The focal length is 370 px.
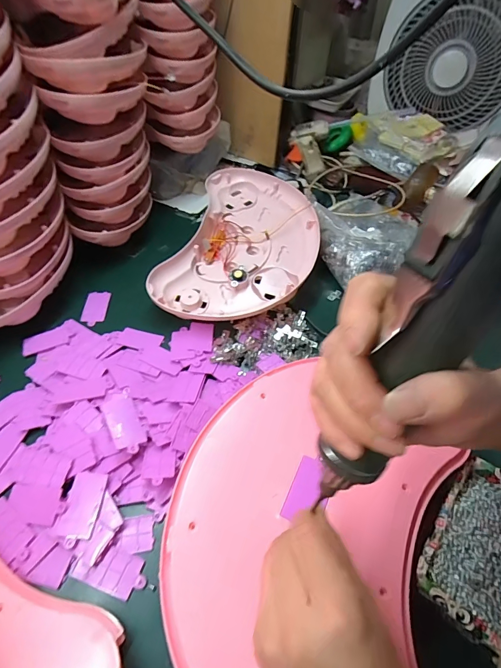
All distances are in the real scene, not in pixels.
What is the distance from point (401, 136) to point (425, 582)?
814 millimetres

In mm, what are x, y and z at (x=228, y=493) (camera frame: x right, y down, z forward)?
(-19, 140, 323)

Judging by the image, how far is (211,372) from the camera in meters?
0.47

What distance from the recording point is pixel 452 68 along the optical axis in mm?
784

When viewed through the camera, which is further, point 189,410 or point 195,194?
point 195,194

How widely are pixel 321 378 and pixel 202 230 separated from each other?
1.625 ft

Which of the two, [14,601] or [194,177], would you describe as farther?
[194,177]

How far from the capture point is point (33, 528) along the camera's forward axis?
35.4 centimetres

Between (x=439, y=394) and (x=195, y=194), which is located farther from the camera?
(x=195, y=194)

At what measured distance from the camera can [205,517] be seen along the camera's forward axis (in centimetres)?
31.1

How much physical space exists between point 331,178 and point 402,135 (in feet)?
0.54

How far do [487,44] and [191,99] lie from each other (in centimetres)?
61.5

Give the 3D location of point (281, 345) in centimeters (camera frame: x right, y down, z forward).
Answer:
(4.5, 1.6, 52.5)

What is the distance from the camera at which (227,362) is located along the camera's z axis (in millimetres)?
492

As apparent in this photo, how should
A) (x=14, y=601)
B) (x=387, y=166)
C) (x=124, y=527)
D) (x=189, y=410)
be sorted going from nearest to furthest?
(x=14, y=601), (x=124, y=527), (x=189, y=410), (x=387, y=166)

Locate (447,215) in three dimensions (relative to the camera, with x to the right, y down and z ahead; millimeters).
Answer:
(70, -42, 131)

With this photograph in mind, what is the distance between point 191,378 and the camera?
0.47 meters

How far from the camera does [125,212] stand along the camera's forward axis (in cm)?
60.3

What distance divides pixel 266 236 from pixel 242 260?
71 millimetres

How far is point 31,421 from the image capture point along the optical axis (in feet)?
1.41

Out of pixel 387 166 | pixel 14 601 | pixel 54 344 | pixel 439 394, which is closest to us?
pixel 439 394

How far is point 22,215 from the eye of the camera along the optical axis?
46.2cm

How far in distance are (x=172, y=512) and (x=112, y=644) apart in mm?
105
